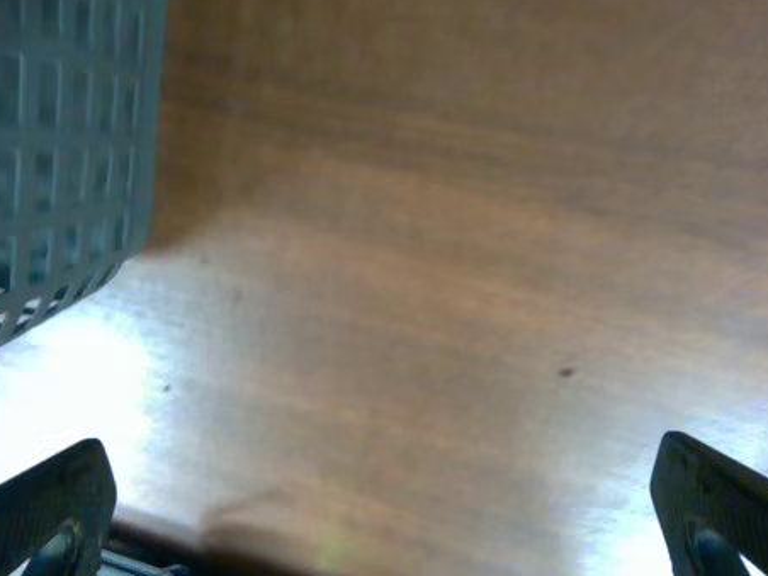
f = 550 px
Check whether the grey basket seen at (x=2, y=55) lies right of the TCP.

No

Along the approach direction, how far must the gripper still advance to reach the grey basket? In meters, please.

0.149 meters

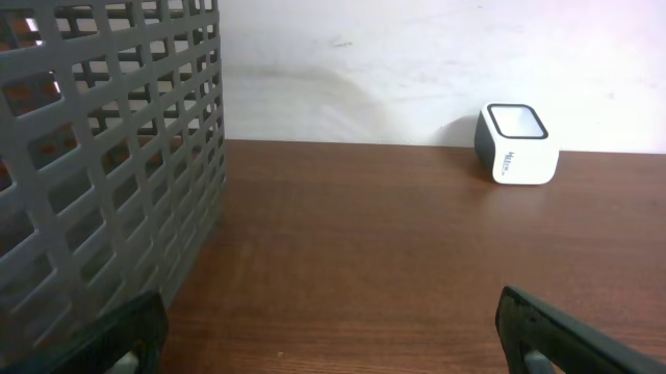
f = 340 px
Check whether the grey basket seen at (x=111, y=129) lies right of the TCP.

No

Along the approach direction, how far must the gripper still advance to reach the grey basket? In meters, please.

0.102 meters

